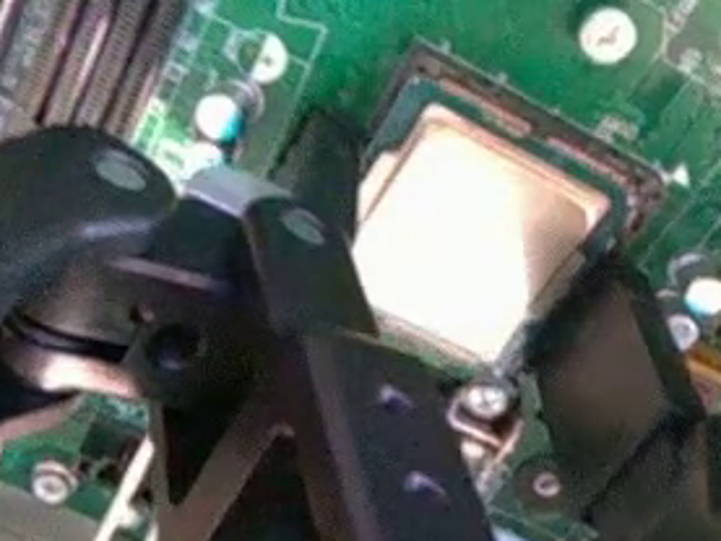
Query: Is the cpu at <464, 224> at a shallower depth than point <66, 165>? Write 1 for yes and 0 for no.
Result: 0
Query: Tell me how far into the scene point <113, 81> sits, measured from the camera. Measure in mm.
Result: 145 mm
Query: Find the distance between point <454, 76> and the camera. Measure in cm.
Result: 14 cm
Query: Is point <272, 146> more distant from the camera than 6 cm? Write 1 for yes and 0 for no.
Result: 1
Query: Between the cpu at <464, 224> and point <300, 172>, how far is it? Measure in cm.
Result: 3 cm
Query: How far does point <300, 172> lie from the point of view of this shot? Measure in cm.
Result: 13 cm
